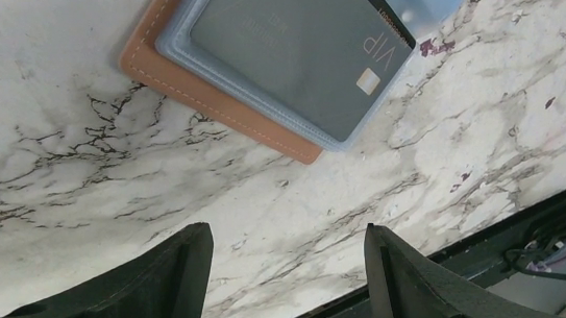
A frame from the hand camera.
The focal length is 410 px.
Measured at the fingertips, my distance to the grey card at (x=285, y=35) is 0.070 m.
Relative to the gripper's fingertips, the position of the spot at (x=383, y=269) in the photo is lower.
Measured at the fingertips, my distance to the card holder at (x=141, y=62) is 0.077 m.
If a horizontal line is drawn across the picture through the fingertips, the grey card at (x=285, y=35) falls above it.
